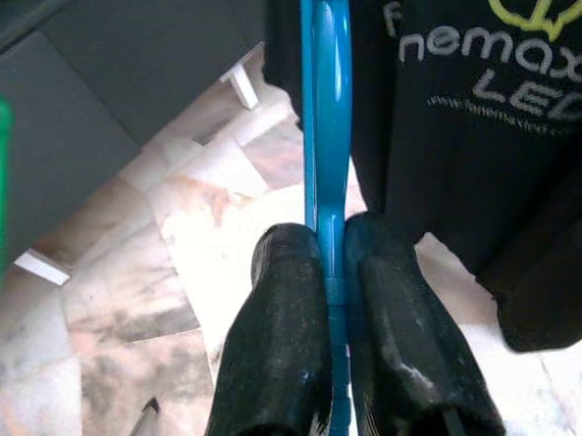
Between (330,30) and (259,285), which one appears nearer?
(259,285)

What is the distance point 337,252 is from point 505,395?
2.531 ft

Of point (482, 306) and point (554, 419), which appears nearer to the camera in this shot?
point (554, 419)

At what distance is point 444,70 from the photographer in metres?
0.35

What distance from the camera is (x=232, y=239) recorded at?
3.354 feet

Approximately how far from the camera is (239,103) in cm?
127.2

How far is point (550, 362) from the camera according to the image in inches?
27.69

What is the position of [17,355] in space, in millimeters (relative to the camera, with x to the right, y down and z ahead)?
(-696, 350, 1031)

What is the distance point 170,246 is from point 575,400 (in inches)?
36.58

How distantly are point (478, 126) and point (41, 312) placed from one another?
1142 millimetres

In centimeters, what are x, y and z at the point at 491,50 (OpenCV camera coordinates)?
(16.2, -13.6, 31.5)

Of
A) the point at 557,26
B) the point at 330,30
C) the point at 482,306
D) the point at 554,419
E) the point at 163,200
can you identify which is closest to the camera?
the point at 330,30

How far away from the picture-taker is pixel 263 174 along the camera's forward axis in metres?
1.10

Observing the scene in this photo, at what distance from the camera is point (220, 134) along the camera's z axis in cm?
122.6

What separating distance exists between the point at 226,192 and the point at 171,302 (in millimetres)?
324

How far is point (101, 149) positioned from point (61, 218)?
0.18 metres

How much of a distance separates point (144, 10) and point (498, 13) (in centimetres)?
72.6

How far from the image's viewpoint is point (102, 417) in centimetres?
88.5

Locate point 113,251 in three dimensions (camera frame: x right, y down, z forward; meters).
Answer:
(-0.486, 0.092, 1.107)

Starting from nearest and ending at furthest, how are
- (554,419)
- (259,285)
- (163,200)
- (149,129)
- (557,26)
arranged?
1. (259,285)
2. (557,26)
3. (554,419)
4. (149,129)
5. (163,200)

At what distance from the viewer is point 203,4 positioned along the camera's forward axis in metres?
0.87

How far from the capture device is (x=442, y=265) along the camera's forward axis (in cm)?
84.0

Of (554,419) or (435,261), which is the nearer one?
(554,419)
